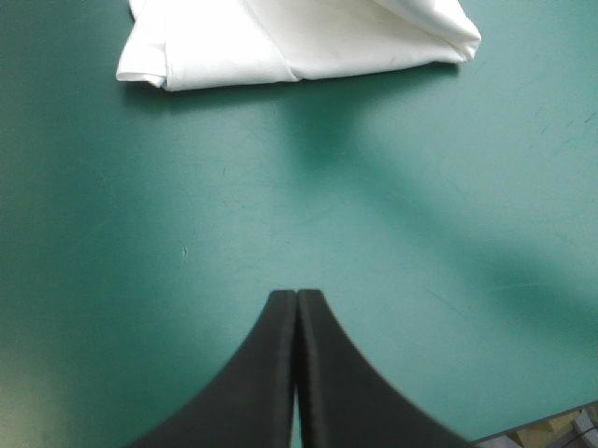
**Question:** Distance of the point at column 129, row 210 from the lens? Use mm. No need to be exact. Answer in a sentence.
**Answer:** The point at column 129, row 210 lies at roughly 335 millimetres from the camera.

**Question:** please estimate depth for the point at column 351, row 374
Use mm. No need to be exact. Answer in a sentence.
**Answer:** The camera's distance to the point at column 351, row 374 comes out to 78 millimetres.

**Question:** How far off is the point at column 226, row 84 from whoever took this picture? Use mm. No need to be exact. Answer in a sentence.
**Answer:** The distance from the camera to the point at column 226, row 84 is 375 millimetres.

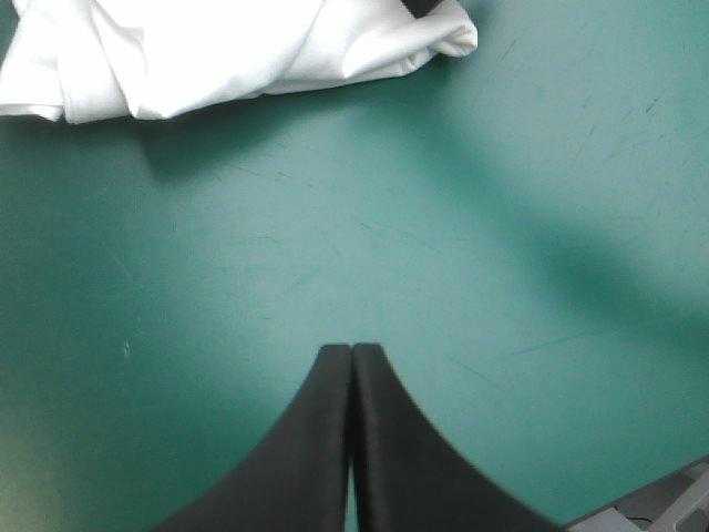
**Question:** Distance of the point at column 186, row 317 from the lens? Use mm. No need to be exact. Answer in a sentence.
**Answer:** The point at column 186, row 317 lies at roughly 303 millimetres from the camera.

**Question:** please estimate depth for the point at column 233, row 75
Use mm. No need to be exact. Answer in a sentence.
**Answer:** The camera's distance to the point at column 233, row 75 comes out to 309 millimetres.

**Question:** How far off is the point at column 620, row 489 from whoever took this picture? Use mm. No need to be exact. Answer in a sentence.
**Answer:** The distance from the camera to the point at column 620, row 489 is 317 millimetres.

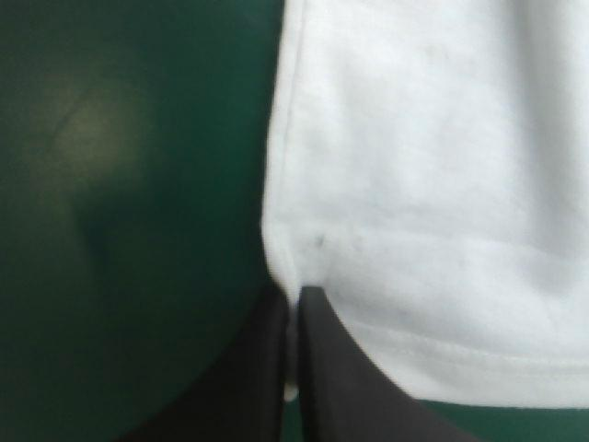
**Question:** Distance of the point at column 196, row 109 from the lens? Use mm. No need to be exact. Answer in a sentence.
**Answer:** The point at column 196, row 109 lies at roughly 108 millimetres from the camera.

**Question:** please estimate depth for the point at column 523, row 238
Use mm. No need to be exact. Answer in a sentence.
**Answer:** The camera's distance to the point at column 523, row 238 comes out to 124 millimetres.

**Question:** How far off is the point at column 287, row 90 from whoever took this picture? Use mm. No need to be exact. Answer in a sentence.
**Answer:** The distance from the camera to the point at column 287, row 90 is 113 millimetres.

